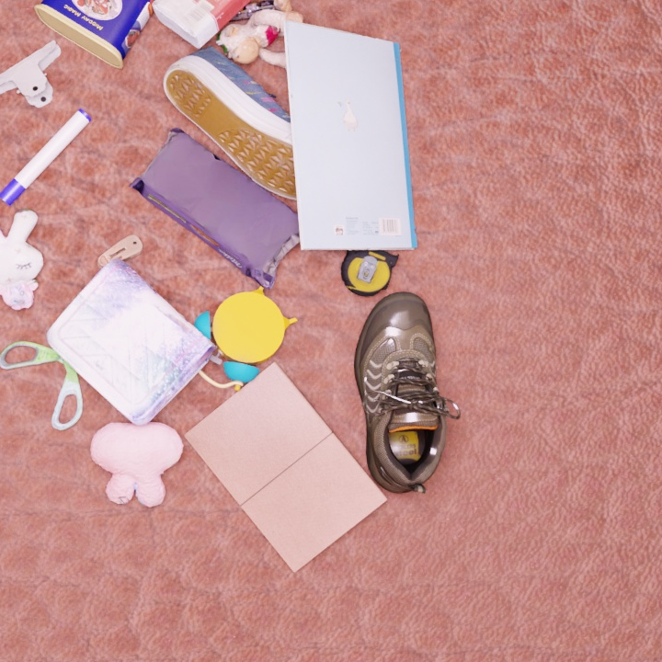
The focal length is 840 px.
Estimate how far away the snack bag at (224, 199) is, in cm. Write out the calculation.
Edges: (155, 155), (285, 254)
Physical size ~ 19.1 cm
Apparent size = sqrt((285 - 155)**2 + (254 - 155)**2) = 163 px
Depth = focal length * physical size / apparent size = 840 * 19.1 / 163 = 98.4 cm
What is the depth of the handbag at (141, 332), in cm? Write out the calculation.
Edges: (77, 294), (181, 391)
Physical size ~ 16.2 cm
Apparent size = sqrt((181 - 77)**2 + (391 - 294)**2) = 142 px
Depth = focal length * physical size / apparent size = 840 * 16.2 / 142 = 95.8 cm
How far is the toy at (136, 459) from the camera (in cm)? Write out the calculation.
Edges: (90, 450), (183, 450)
Physical size ~ 10.9 cm
Apparent size = 183 - 90 = 93 px
Depth = focal length * physical size / apparent size = 840 * 10.9 / 93 = 98.5 cm
